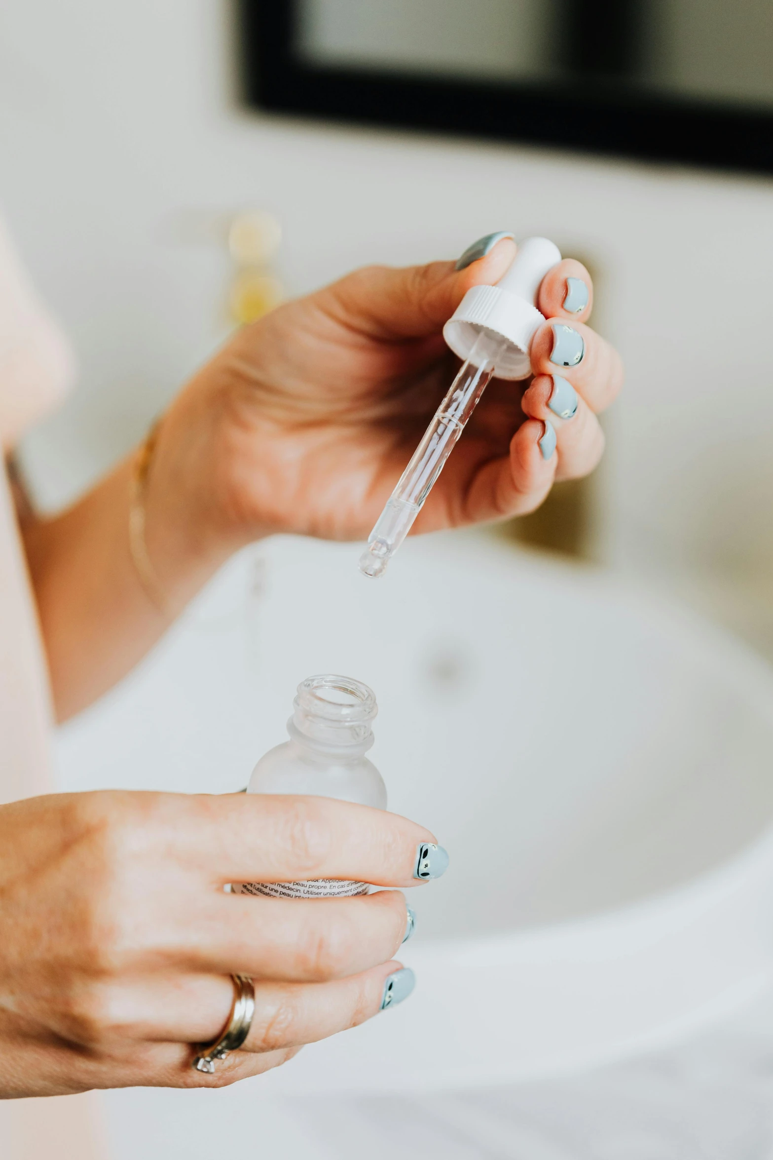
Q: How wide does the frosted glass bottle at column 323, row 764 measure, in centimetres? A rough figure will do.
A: About 3 centimetres.
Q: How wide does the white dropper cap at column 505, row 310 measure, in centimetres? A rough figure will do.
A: About 2 centimetres.
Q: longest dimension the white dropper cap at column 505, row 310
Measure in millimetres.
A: About 34 millimetres.
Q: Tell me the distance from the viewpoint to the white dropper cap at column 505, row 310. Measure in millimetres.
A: About 388 millimetres.
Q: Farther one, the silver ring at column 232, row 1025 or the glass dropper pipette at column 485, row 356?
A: The glass dropper pipette.
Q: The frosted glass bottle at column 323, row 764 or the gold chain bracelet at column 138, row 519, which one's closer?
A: The frosted glass bottle.
